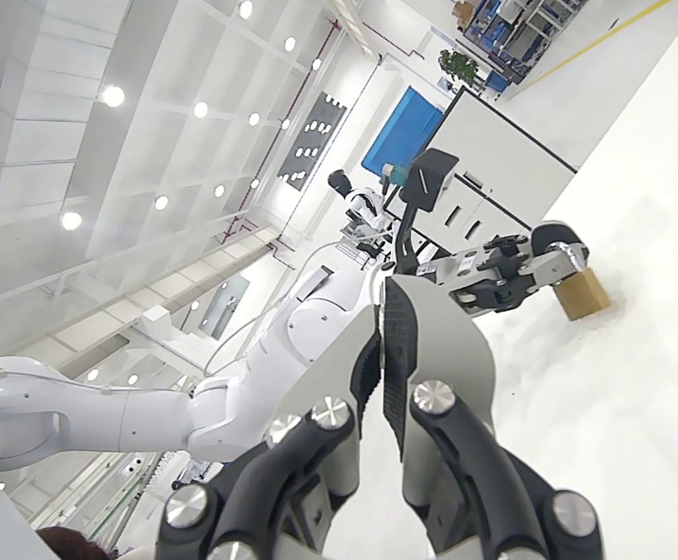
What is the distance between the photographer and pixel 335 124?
6977mm

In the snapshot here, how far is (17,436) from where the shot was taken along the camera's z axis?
1.671ft

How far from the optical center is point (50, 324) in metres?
5.524

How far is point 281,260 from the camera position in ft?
24.853

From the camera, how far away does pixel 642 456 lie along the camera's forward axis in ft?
0.645

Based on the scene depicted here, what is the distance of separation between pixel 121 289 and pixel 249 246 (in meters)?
2.349

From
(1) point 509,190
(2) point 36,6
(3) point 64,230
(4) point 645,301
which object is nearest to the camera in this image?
(4) point 645,301

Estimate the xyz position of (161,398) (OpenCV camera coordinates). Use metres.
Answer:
(-0.248, 0.170, 0.574)

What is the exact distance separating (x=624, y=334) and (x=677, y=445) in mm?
99

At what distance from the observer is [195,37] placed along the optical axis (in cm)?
523.7

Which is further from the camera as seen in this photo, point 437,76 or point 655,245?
point 437,76

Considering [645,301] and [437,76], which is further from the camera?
[437,76]

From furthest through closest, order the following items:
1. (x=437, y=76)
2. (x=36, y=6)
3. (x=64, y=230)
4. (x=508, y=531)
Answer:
(x=437, y=76), (x=64, y=230), (x=36, y=6), (x=508, y=531)

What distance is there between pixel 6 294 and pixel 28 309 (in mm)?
386

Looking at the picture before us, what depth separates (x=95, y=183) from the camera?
511.6cm

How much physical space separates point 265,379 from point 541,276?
37.0 cm

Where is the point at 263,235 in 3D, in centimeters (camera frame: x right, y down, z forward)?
(-132.0, -82.9, 773.1)

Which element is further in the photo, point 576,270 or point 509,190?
point 509,190

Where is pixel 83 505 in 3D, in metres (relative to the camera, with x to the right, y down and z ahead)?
(-3.763, 3.331, 5.762)

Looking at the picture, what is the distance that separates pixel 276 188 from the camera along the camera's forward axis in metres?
7.468

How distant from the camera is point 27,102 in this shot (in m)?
3.827

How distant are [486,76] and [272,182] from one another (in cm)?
393.0

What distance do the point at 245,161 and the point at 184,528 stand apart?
749.1cm
